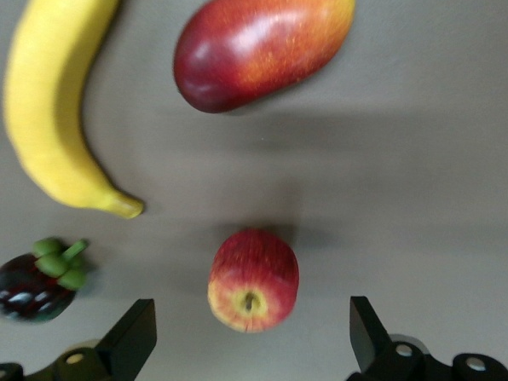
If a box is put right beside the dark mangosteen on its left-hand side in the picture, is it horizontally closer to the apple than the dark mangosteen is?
No.

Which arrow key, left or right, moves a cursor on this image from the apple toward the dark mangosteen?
Left.

